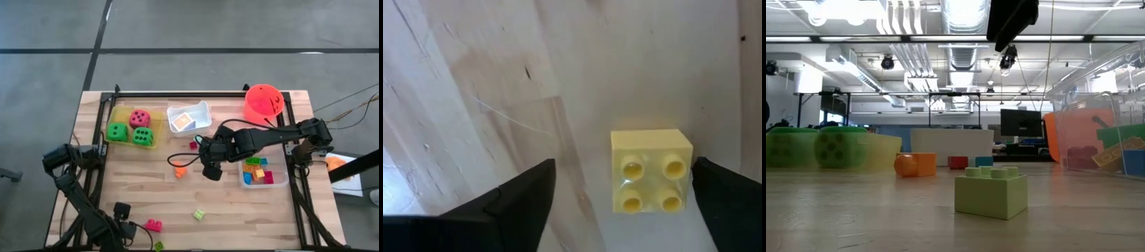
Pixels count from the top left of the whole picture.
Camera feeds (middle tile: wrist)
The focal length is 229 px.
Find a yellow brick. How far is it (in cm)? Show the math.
Position in the image: (651, 170)
Endpoints: (651, 129), (653, 212)
Apparent size = √((653 − 651)² + (212 − 129)²) = 83 px
Real size ≈ 3.6 cm
Depth = focal length × real size ÷ apparent size = 229 × 3.6 ÷ 83 = 9.9 cm
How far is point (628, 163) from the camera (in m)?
0.092
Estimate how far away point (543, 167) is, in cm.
9.4
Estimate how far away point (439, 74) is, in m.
0.098
